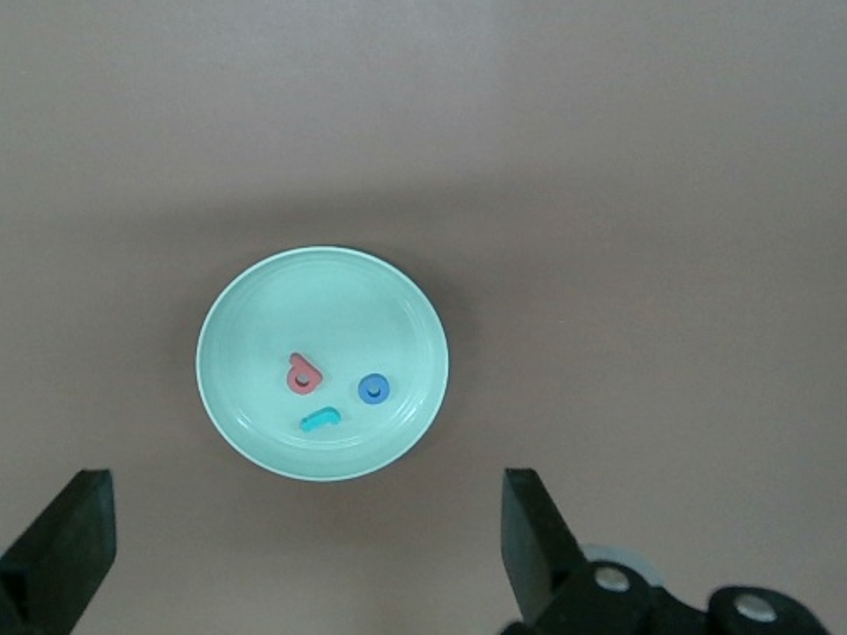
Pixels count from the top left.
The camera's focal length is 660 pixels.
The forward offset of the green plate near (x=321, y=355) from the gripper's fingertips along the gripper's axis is 370 millimeters.
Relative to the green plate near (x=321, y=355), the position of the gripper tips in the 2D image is lower.
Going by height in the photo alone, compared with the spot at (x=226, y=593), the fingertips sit higher.
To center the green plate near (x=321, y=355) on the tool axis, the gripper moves 15 millimeters to the left and 69 millimeters down.
